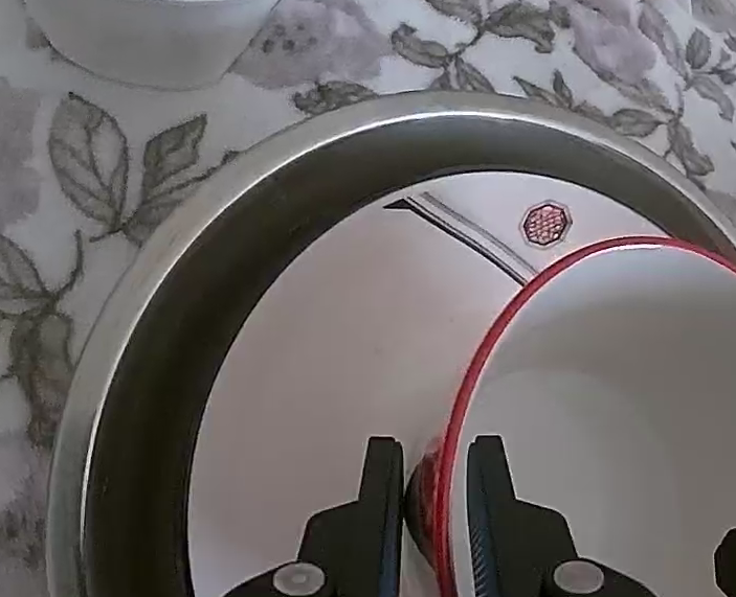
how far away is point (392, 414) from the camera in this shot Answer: about 0.147 meters
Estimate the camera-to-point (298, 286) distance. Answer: about 0.139 meters
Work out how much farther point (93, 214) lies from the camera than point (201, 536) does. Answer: about 0.071 meters
